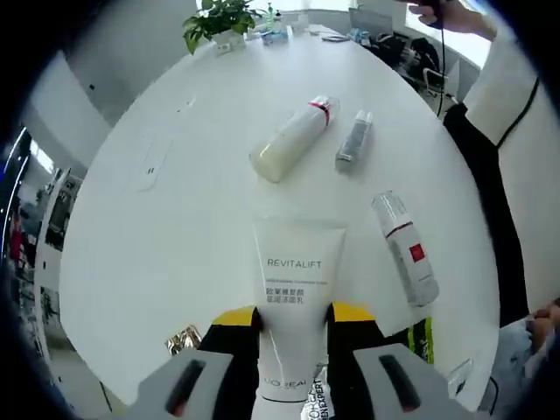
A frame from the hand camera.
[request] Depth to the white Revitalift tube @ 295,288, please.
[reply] 10.1 cm
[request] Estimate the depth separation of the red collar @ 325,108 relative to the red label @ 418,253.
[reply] 7.6 cm
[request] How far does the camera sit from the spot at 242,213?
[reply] 21.3 cm
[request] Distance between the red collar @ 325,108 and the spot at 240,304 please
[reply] 26.9 cm
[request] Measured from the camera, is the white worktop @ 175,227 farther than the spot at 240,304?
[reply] Yes
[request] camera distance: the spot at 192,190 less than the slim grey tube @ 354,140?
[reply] No
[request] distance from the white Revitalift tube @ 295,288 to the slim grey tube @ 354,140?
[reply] 19.2 cm
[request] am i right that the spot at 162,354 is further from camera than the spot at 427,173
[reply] No
